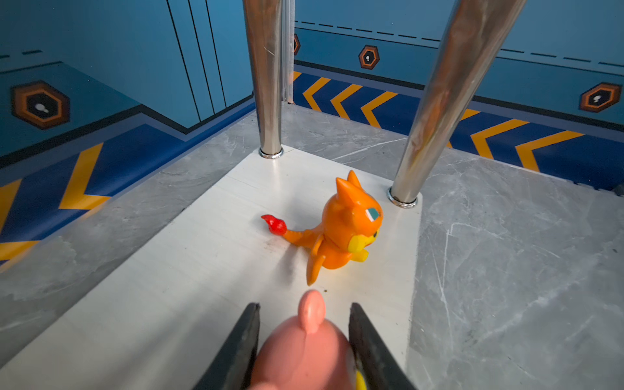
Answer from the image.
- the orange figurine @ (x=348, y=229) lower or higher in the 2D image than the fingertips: higher
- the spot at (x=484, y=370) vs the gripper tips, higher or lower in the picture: lower
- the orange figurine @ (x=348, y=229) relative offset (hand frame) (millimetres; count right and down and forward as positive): 28, -8, 47
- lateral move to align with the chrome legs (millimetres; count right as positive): -33
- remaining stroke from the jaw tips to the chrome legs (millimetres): 179
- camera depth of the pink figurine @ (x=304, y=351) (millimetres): 74
